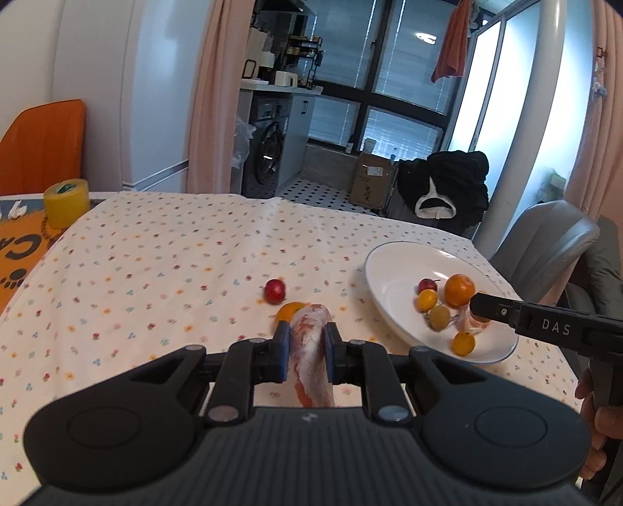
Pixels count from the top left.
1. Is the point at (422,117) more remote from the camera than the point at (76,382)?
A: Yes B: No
A
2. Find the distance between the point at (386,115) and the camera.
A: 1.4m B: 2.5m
B
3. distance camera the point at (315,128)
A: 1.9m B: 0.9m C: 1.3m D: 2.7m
D
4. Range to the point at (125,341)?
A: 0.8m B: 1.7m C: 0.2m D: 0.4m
C
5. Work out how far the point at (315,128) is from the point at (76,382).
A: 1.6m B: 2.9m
B
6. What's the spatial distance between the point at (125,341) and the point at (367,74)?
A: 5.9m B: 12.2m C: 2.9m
C
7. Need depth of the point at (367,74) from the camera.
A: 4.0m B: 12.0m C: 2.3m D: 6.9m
C
